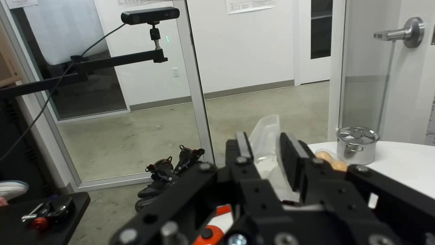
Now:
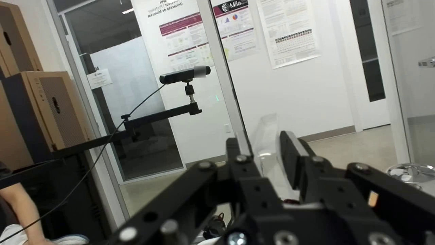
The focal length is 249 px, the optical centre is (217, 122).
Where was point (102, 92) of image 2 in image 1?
[24, 14]
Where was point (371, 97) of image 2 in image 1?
[312, 54]
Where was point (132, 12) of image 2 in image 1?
out of view
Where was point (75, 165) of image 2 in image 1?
[1, 104]
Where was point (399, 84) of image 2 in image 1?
[344, 47]
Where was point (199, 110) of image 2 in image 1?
[165, 58]
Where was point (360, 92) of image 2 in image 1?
[304, 48]
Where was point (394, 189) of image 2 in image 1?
on the gripper
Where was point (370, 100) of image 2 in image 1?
[311, 57]
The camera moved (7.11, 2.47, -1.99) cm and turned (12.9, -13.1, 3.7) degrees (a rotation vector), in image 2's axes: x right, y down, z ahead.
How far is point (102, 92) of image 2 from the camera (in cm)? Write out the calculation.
Same point in image 1: (24, 14)
Lens distortion: small
With the camera's turn undone = (24, 14) rotated by (-12.9, 13.1, -3.7) degrees = (107, 94)
Disparity in x = 107 - 102 = 5 px, too small to triangulate
Depth by eye: about 342.0 cm
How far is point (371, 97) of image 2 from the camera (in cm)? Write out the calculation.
Same point in image 1: (312, 54)
Lens distortion: small
With the camera's turn undone = (312, 54) rotated by (-12.9, 13.1, -3.7) degrees = (376, 99)
Disparity in x = 376 - 371 = 5 px, too small to triangulate
Depth by eye: about 330.7 cm
